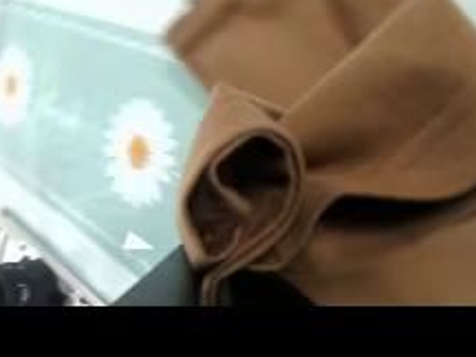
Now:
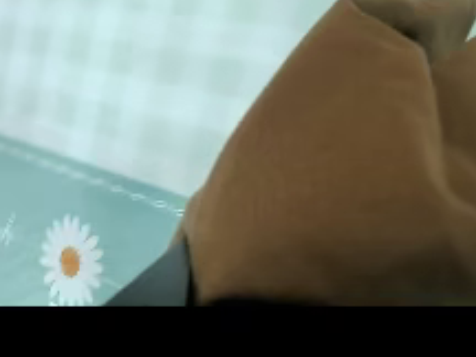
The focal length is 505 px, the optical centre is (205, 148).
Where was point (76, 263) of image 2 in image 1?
[144, 153]
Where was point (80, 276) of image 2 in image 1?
[148, 168]
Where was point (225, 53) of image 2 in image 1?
out of view
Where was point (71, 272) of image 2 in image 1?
[139, 163]
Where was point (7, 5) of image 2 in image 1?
out of view
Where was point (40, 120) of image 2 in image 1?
out of view
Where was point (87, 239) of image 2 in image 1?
[159, 127]
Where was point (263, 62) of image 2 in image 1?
out of view
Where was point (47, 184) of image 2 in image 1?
[119, 62]
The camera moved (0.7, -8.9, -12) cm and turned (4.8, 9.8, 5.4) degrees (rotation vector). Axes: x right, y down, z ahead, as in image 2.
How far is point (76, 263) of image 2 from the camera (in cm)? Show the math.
In image 1: (144, 153)
Lens distortion: small
With the camera's turn undone = (144, 153) rotated by (-4.8, -9.8, -5.4) degrees = (56, 207)
Disparity in y = 207 − 263 = -56 px
Pixels from centre = 207 − 148 = 59 px
Depth = (focal length × move down − pixels from centre × move ahead) ÷ disparity = (505 × (-8.9) − 59 × (-12)) ÷ (-56) = (-4494.5 − (-708)) ÷ (-56) = -3786.5 ÷ (-56) = 67.6 cm
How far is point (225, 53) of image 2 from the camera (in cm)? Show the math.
In image 1: out of view, so can't triangulate
Depth by eye ≈ 54.5 cm
